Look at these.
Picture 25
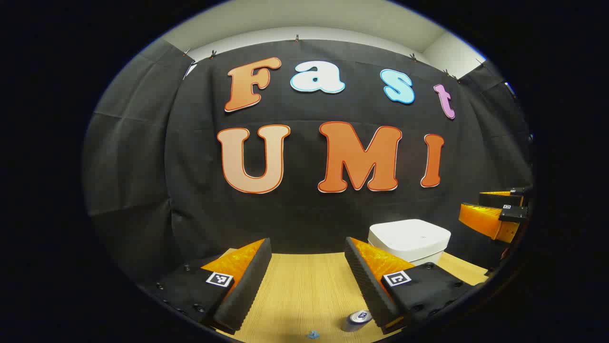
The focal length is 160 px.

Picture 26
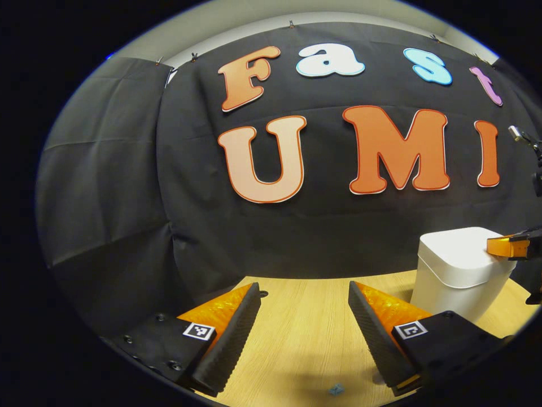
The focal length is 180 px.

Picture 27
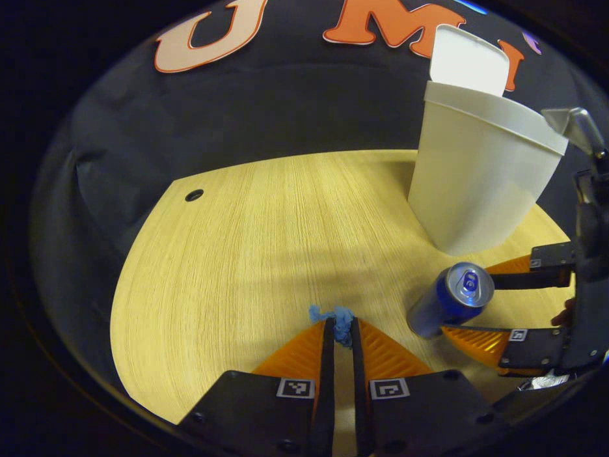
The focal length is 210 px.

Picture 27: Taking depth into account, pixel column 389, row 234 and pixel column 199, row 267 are 31.0 centimeters apart.
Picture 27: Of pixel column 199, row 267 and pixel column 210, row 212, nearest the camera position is pixel column 199, row 267.
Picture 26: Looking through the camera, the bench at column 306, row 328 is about 40.1 centimeters away.
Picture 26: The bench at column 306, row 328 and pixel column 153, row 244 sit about 65.6 centimeters from each other.
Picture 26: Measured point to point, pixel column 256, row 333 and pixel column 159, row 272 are 47.7 centimeters apart.
